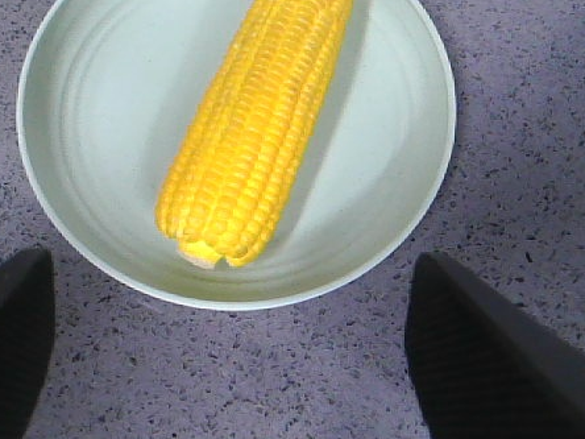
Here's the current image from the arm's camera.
Is 9 cm more than the distance from the fingertips to the pale plate at (127, 50)?
No.
Is 9.6 cm more than the distance from the fingertips to the corn?
No.
